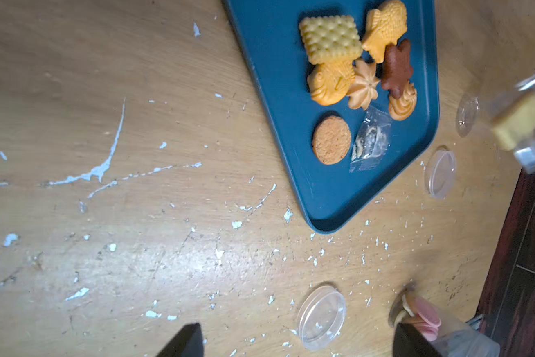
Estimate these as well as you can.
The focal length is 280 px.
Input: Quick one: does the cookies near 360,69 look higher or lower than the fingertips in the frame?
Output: higher
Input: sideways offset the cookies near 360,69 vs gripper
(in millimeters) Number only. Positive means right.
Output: 61
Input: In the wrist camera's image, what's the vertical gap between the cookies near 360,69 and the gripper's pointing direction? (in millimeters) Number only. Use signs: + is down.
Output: -61
